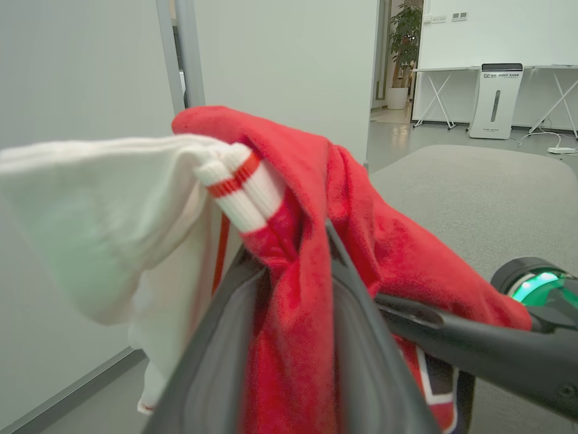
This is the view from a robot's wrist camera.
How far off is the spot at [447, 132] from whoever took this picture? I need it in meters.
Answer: 3.223 m
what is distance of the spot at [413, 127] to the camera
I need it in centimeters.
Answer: 350.1 cm
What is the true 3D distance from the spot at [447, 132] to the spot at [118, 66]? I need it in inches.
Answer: 136.5 in
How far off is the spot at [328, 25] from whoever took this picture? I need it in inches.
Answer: 36.1 in
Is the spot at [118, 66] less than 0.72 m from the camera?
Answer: yes
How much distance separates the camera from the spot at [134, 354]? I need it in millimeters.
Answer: 668 mm
